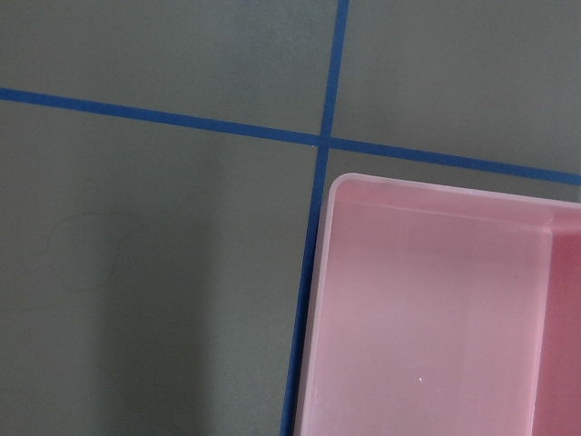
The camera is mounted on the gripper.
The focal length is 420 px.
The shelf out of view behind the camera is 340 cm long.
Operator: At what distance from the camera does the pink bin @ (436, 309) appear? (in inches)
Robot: 15.4 inches.
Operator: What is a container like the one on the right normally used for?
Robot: Holding or storing things.
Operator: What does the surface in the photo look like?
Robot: It is a plain grey surface with blue lines crossing it.
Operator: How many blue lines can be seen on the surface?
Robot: Two blue lines.
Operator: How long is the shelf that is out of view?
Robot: The shelf is 340 cm long.
